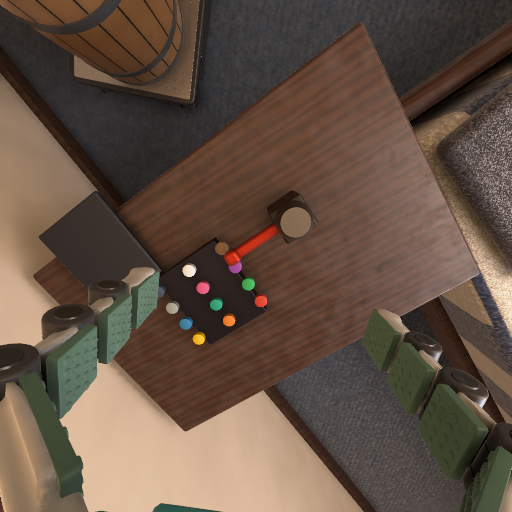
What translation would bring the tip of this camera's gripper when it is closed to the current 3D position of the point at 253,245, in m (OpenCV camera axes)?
(-0.009, -0.049, 0.369)

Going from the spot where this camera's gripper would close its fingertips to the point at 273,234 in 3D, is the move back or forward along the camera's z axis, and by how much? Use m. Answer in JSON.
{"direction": "forward", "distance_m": 0.363}

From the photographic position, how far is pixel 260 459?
1.122 m

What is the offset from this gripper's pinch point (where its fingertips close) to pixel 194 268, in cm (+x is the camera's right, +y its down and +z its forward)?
(-14.0, -0.1, 43.8)

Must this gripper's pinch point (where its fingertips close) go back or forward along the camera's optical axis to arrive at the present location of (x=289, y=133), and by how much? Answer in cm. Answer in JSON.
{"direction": "forward", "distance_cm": 39.4}

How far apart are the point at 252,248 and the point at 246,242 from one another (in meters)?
0.017

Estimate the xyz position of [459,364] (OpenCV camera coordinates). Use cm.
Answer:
(100.1, 53.4, 131.0)

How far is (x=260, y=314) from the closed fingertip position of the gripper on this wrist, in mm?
493

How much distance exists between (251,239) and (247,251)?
0.025 metres

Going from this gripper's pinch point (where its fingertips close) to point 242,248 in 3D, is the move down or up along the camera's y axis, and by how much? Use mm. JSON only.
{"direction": "up", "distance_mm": 43}

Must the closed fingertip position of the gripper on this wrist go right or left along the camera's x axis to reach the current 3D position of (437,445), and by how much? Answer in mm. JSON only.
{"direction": "right", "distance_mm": 56}

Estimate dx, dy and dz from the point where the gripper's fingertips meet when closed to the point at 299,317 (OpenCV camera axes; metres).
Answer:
(0.104, 0.125, 0.517)

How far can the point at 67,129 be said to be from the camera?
1210 mm

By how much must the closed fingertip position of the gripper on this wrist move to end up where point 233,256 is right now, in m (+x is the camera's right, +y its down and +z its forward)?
(-0.048, -0.027, 0.369)

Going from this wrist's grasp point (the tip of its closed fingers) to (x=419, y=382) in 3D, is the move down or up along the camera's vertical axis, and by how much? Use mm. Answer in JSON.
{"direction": "down", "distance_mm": 21}

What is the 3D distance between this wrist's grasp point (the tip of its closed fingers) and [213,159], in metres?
0.481

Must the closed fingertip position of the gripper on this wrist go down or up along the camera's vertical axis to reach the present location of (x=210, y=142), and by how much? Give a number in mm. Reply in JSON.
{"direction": "up", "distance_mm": 262}

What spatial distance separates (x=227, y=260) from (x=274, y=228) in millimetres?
110

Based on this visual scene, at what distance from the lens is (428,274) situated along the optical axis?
0.625m

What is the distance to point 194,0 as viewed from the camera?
93.4cm
